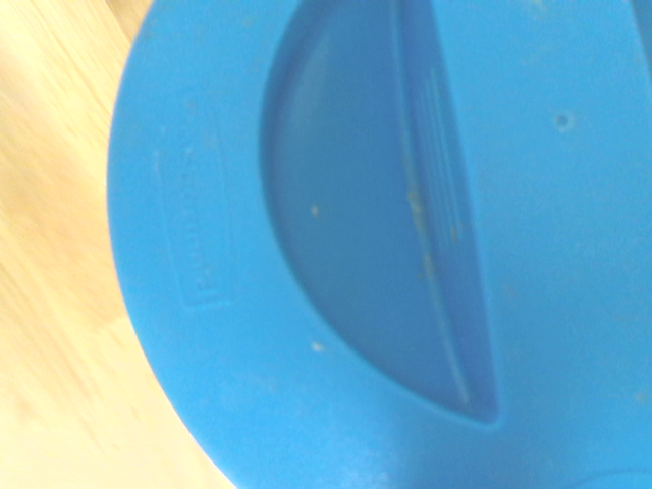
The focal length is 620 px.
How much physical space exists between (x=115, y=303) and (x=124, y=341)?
0.025 meters

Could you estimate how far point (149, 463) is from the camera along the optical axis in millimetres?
390

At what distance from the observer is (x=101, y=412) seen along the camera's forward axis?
0.377 metres

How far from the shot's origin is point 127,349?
0.369 meters

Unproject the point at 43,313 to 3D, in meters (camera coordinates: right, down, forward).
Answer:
(-0.161, 0.042, 0.354)

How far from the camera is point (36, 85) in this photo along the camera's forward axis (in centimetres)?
31.4

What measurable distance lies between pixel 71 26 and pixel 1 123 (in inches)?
2.45

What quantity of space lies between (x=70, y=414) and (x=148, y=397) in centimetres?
4.6

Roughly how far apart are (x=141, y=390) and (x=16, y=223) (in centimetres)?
12.1

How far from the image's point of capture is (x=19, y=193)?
0.332 meters

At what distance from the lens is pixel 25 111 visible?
0.318 metres

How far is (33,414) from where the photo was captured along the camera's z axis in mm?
370

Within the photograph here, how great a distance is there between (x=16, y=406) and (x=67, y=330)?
5.7 centimetres

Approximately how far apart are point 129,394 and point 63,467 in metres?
0.062

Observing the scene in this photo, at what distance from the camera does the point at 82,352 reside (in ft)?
1.197

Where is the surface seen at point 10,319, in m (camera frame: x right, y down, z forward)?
(-0.179, 0.045, 0.352)

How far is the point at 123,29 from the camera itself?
311 mm

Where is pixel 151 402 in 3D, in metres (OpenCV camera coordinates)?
(-0.107, 0.100, 0.380)
